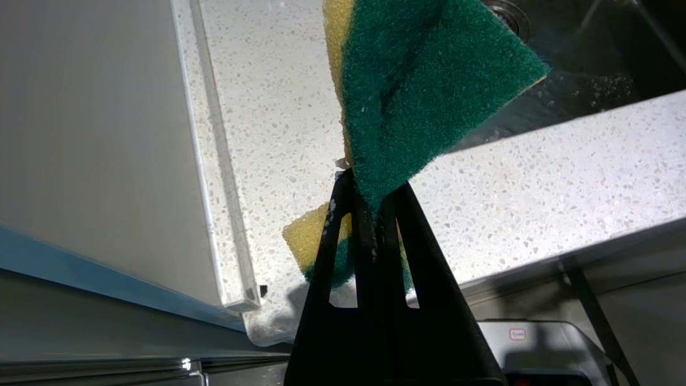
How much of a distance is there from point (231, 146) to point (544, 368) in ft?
2.52

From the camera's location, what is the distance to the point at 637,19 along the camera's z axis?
650 millimetres

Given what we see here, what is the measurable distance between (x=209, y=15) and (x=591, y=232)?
380mm

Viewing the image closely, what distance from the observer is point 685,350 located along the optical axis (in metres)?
0.77

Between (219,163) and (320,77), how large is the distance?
0.435 feet

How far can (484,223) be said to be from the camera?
309 millimetres

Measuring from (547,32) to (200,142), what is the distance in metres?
0.60

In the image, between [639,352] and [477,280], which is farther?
[639,352]

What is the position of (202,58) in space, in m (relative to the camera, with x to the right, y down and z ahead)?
(-0.117, -0.112, 0.343)

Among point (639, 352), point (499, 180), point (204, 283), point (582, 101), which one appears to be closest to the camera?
point (204, 283)

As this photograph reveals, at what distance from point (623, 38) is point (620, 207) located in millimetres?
458

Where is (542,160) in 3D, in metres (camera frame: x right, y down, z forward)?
(0.163, -0.027, 0.343)

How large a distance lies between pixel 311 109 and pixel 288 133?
31 millimetres

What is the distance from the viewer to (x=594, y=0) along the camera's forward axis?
2.220 ft

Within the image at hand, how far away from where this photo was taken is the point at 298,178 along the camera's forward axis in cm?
33.5

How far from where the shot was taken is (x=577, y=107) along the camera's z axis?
0.60 metres

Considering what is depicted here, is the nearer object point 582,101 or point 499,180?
point 499,180

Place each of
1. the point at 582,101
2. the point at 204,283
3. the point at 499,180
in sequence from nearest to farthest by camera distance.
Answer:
the point at 204,283, the point at 499,180, the point at 582,101

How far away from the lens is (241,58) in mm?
379

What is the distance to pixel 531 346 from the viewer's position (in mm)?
828

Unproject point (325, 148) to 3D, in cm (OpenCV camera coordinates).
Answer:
(-1.5, -3.7, 34.7)

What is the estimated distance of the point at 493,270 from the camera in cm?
29.3

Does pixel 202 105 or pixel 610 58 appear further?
pixel 610 58
